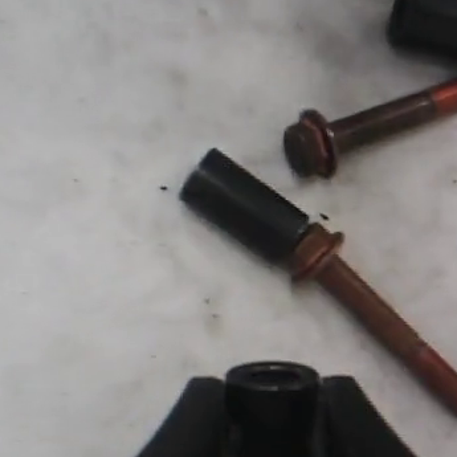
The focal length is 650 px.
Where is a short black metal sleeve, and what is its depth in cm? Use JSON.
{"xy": [221, 191], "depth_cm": 17.7}
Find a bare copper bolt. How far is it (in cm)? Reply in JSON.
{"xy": [315, 142], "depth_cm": 18.4}
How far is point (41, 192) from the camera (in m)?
0.18
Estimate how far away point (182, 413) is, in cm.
9.9
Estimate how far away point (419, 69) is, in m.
0.21
